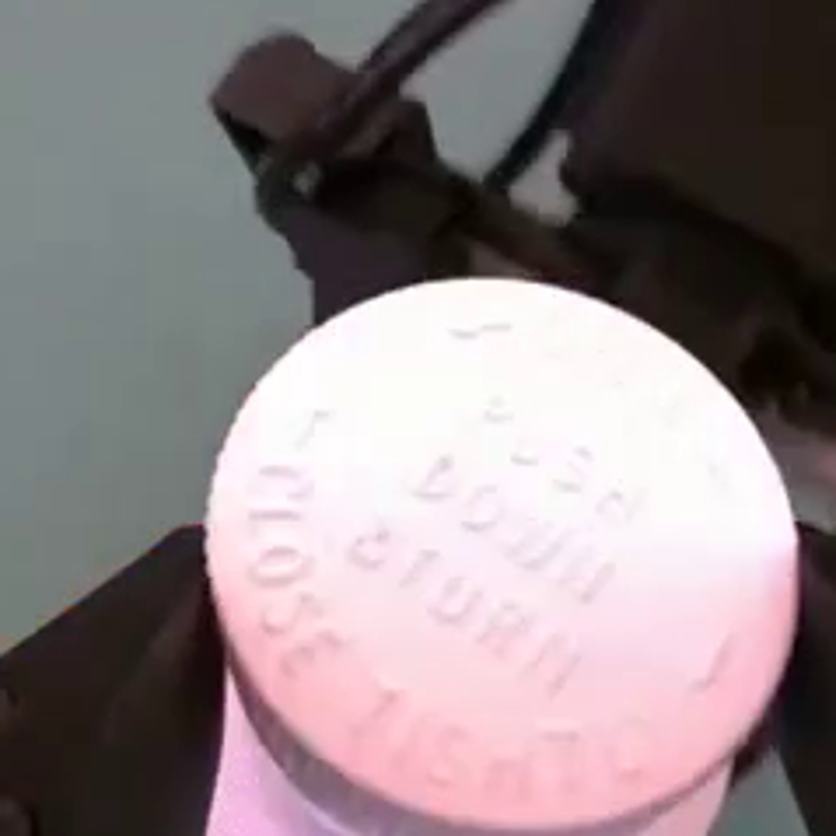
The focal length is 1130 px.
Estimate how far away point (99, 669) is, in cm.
7.3
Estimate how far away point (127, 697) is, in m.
0.072
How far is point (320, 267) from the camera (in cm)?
19.8
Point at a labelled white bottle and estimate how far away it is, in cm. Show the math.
Pixel: (505, 536)
Endpoints: (229, 638), (792, 638)
Span in pixels = 792 - 229 = 563 px
Real span ≈ 4.4 cm
Depth = focal length · real span / span in pixels = 1130 · 4.4 / 563 = 8.8 cm
